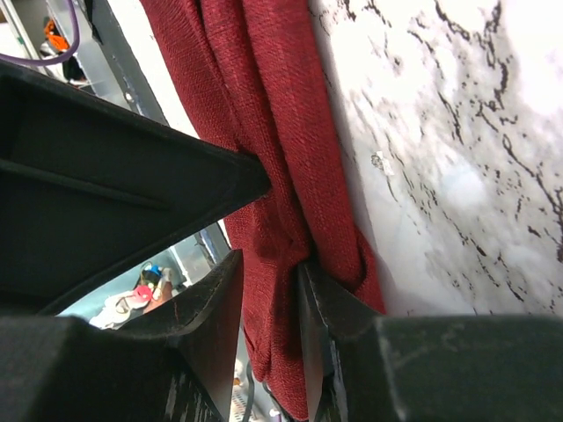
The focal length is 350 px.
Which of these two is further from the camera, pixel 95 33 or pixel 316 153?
pixel 95 33

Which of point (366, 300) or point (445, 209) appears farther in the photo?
point (366, 300)

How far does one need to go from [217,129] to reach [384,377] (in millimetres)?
118

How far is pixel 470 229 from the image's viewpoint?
0.245 ft

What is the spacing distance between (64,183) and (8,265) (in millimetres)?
26

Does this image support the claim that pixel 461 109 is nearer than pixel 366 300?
Yes

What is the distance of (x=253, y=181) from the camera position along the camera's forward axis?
0.119 m

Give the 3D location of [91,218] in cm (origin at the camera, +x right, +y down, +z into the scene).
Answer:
(-5.6, 0.2, 10.0)

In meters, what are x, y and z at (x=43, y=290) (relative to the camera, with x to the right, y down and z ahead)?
(-0.067, 0.022, 0.095)

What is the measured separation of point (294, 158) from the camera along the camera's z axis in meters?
0.101

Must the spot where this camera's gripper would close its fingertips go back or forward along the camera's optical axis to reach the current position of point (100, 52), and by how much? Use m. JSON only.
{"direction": "forward", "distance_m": 0.270}

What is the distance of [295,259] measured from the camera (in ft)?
0.408

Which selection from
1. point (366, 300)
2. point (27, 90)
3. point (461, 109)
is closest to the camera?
point (461, 109)

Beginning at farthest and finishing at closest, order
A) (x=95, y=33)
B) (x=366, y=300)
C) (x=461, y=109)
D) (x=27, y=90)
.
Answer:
1. (x=95, y=33)
2. (x=366, y=300)
3. (x=27, y=90)
4. (x=461, y=109)

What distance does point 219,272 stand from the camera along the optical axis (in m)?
0.115

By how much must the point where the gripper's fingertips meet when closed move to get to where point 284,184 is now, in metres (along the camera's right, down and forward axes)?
(0.006, -0.029, -0.035)

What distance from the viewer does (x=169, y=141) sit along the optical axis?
0.107 metres

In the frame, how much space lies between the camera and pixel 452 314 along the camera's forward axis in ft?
0.301

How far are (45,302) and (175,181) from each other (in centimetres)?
4.9

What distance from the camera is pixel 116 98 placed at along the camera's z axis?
1.625 feet

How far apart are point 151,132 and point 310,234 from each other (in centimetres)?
6.1

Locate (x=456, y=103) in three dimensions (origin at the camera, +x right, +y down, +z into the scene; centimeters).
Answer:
(3.3, -2.1, 6.5)

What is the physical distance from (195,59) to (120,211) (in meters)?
0.061

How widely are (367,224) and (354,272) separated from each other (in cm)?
1.6

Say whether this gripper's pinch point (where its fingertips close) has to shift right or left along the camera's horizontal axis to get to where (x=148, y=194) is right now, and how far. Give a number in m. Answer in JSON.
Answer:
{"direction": "left", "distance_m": 0.036}

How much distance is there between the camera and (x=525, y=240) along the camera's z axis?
0.213ft

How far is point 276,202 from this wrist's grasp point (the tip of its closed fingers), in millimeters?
34
